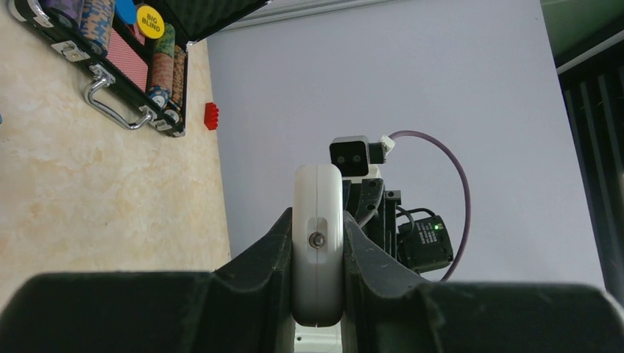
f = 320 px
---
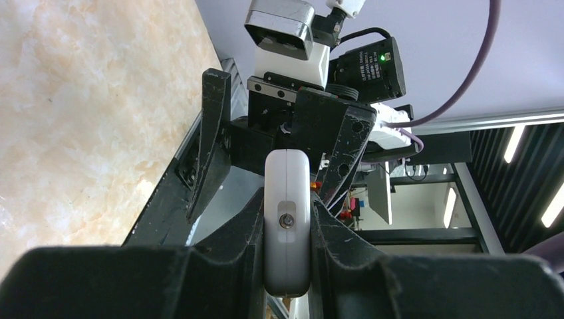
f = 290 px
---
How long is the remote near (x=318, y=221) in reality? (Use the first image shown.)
5.2 cm.
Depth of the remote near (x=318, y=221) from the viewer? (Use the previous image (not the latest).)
10.4 cm.
